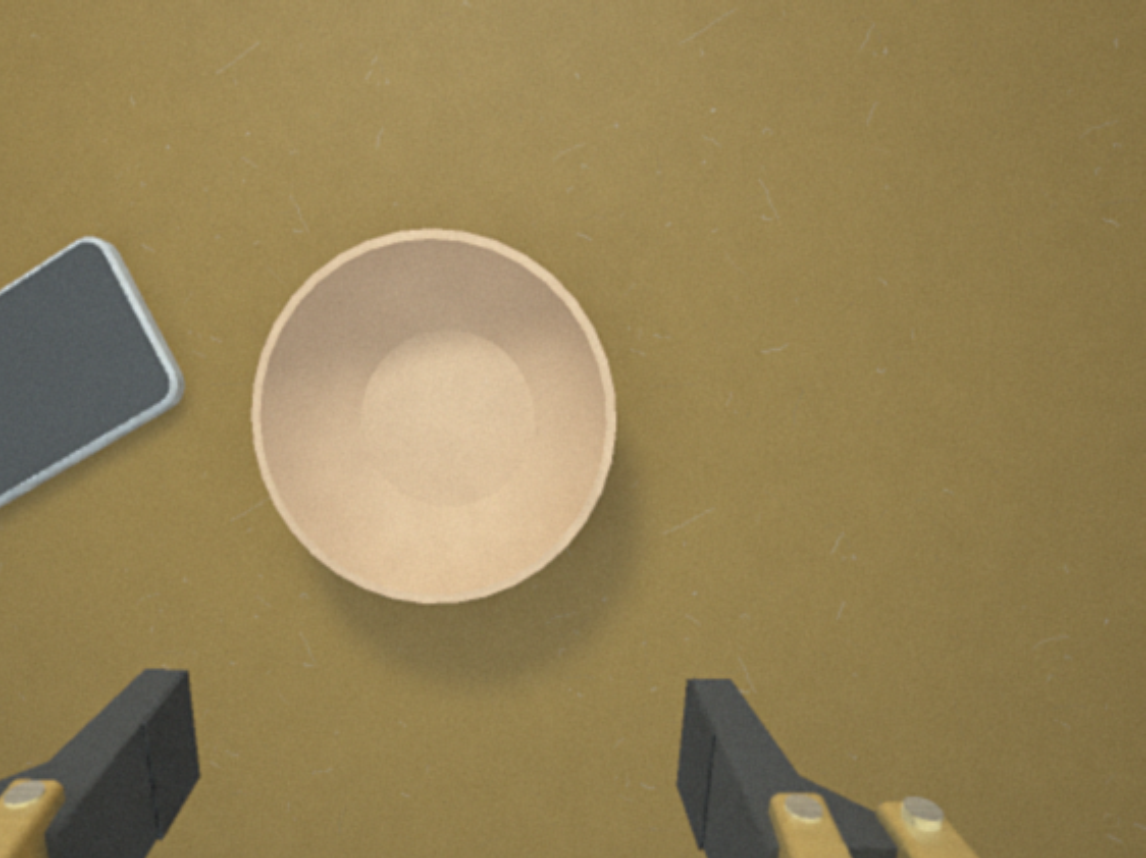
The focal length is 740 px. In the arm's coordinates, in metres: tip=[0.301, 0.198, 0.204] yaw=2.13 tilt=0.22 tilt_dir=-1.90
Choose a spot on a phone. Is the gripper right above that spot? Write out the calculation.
Phone: at (9, 396)
Spot straight below the gripper: (515, 578)
Error right in the picture ≈ -0.210 m
Error up in the picture ≈ 0.059 m
Picture right, in the arm's axes = (cos(yaw), sin(yaw)) = (cos(2.13), sin(2.13)) = (-0.531, 0.848)
Picture up, in the arm's axes = (-sin(yaw), cos(yaw)) = (-0.848, -0.531)
Move = error right × picture right + error up × picture up = -0.210 × (-0.531, 0.848) + 0.059 × (-0.848, -0.531) = (0.061, -0.209) m
Target = tip + move = (0.301, 0.198) + (0.061, -0.209) = (0.362, -0.011) m
Length of the move = √(0.061² + (-0.209)²) = 0.218 m
Lined up (within 0.02 m)? 0.218 ≥ 0.02, so no
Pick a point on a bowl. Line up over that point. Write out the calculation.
Bowl: at (433, 416)
Spot straight below the gripper: (515, 578)
Error right in the picture ≈ -0.035 m
Error up in the picture ≈ 0.053 m
Picture right, in the arm's axes = (cos(yaw), sin(yaw)) = (cos(2.13), sin(2.13)) = (-0.531, 0.848)
Picture up, in the arm's axes = (-sin(yaw), cos(yaw)) = (-0.848, -0.531)
Move = error right × picture right + error up × picture up = -0.035 × (-0.531, 0.848) + 0.053 × (-0.848, -0.531) = (-0.026, -0.058) m
Target = tip + move = (0.301, 0.198) + (-0.026, -0.058) = (0.275, 0.140) m
Length of the move = √((-0.026)² + (-0.058)²) = 0.064 m
Lined up before the move (within 0.02 m)? 0.064 ≥ 0.02, so no
